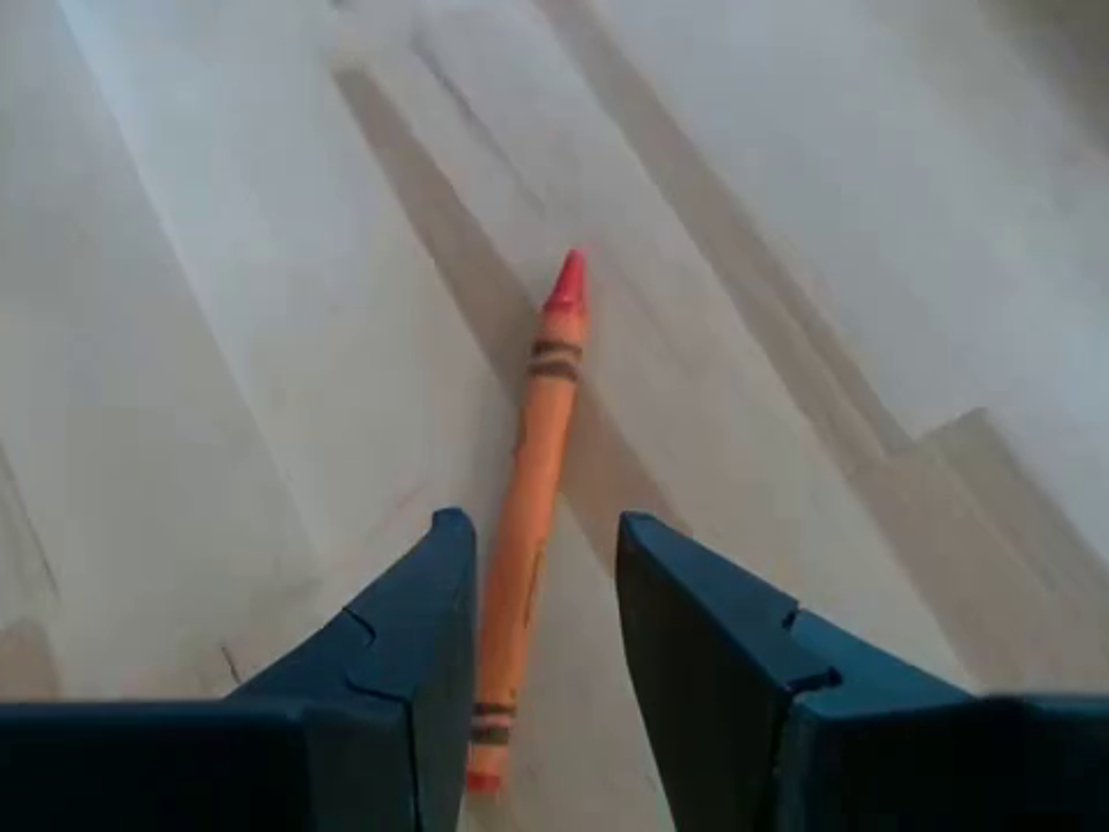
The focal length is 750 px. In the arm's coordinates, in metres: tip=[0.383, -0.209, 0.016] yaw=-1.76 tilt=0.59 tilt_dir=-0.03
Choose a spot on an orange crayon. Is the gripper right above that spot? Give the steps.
Orange crayon: at (527, 500)
Where the gripper would land: (559, 550)
Error right in the picture ≈ -0.005 m
Error up in the picture ≈ 0.008 m
Picture right, in the arm's axes = (cos(yaw), sin(yaw)) = (cos(-1.76), sin(-1.76)) = (-0.188, -0.982)
Picture up, in the arm's axes = (-sin(yaw), cos(yaw)) = (0.982, -0.188)
Move = error right × picture right + error up × picture up = -0.005 × (-0.188, -0.982) + 0.008 × (0.982, -0.188) = (0.009, 0.003) m
Goal = tip + move = (0.383, -0.209) + (0.009, 0.003) = (0.392, -0.206) m
Distance to move = √(0.009² + 0.003²) = 0.009 m
Lined up (within 0.02 m)? 0.009 < 0.02, so yes
